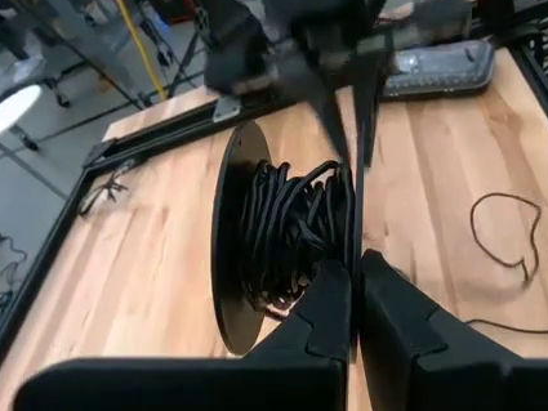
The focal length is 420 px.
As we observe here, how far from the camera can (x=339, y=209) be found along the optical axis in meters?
0.118

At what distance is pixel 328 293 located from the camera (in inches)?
3.19

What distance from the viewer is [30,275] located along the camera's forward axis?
2.209ft

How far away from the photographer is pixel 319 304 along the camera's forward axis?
7.6 cm

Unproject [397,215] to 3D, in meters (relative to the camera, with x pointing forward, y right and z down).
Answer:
(0.433, 0.131, 0.011)

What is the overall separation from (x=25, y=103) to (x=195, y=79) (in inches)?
45.58

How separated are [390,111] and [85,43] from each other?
264.8cm

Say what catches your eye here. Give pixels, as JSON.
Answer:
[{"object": "round spool", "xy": [232, 235]}]

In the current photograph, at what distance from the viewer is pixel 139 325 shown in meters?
0.512

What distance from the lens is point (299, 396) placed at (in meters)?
0.034

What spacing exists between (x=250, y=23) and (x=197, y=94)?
29.9 cm

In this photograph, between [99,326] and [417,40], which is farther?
[99,326]

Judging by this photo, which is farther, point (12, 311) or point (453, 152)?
point (12, 311)

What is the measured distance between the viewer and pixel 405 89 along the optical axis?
0.529 meters

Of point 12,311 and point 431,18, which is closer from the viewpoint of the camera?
point 431,18

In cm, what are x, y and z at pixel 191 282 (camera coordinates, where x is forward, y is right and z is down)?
(51.5, -9.8, 9.4)

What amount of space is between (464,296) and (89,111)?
3545 mm

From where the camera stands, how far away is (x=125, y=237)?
2.111 ft
